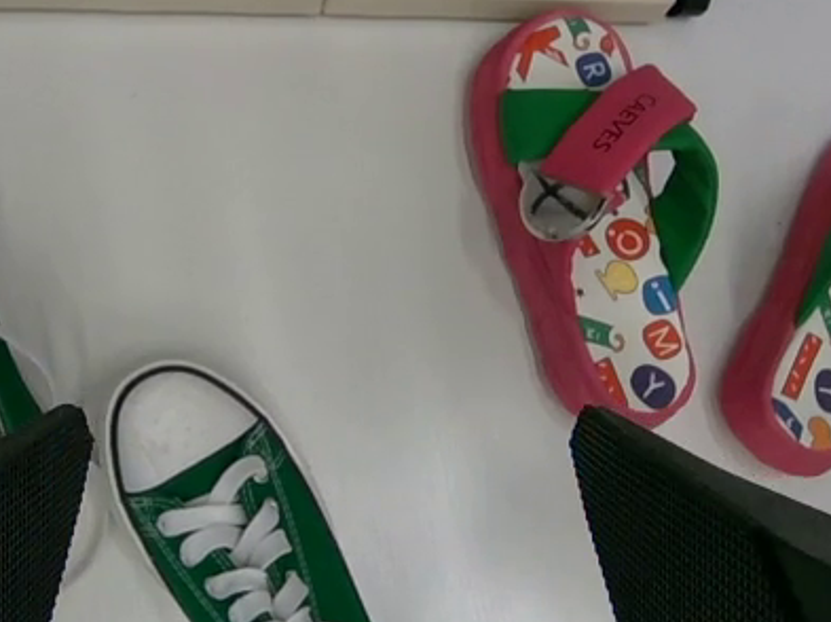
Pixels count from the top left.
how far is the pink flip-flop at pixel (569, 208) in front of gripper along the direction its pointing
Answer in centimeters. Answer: 24.2 cm from the fingertips.
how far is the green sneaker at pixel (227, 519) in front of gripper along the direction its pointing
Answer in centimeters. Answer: 9.4 cm from the fingertips.
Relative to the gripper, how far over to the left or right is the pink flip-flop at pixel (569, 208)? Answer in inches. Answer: Probably 4.7 in to the right.
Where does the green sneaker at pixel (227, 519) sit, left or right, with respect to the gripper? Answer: From what I can see, left.
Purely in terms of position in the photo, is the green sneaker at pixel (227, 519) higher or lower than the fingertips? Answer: The green sneaker at pixel (227, 519) is lower in the photo.
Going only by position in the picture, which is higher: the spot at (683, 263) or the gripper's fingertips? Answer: In the picture, the spot at (683, 263) appears higher than the gripper's fingertips.
